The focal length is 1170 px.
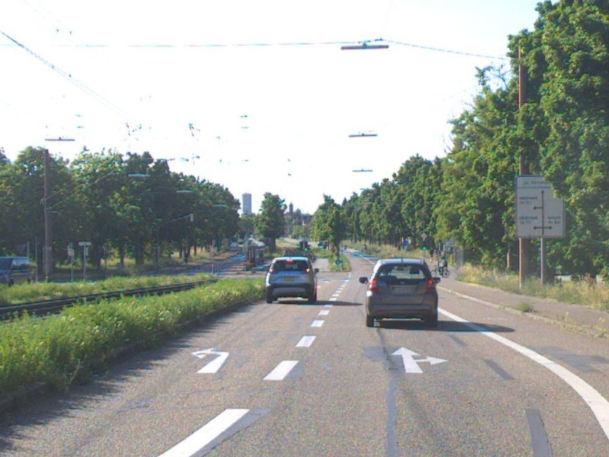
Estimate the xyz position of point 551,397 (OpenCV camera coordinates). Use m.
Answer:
(2.74, 1.79, 12.79)

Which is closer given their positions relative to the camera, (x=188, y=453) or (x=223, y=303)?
(x=188, y=453)

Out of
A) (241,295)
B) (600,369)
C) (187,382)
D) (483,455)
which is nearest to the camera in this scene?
(483,455)

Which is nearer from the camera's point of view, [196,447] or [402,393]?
[196,447]

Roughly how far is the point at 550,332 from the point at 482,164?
4464 centimetres

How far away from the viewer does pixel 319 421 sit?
11189mm

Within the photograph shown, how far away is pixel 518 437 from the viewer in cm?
1008

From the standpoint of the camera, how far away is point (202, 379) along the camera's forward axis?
15027mm

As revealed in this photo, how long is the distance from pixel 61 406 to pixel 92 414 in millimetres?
854

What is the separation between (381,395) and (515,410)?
1.85 meters

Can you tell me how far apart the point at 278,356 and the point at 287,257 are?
75.4 feet

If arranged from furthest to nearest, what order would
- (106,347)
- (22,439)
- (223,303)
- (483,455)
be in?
1. (223,303)
2. (106,347)
3. (22,439)
4. (483,455)

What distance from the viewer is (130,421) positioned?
11.4 meters

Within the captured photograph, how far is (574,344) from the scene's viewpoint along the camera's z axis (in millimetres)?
20147

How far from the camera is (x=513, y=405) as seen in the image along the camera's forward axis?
39.9 feet

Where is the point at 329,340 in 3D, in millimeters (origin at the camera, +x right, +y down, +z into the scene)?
(460, 1979, 21573)

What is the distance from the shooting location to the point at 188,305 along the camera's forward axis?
2683 centimetres

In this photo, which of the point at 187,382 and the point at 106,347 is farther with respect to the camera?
the point at 106,347

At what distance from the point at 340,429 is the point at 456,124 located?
65.9 metres

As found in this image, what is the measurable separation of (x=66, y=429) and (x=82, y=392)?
2.93 metres

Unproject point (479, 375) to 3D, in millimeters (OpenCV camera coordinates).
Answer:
(2292, 1835, 15180)

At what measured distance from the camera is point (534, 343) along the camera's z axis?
20.2 metres

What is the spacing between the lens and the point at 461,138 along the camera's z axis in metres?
72.8
